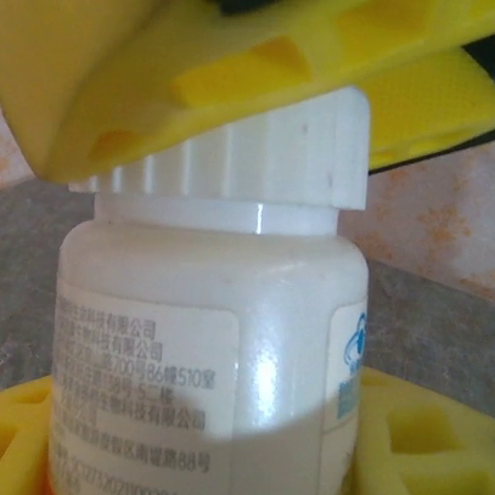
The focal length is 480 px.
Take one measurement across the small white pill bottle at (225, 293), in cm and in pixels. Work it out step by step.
Real span ≈ 4.0 cm
Edge pixels: (56, 292), (366, 295)
Span in the image = √((366 - 56)² + (295 - 292)²) = 310 px
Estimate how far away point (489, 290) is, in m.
0.573
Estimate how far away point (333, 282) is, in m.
0.057
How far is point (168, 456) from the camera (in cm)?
5.3
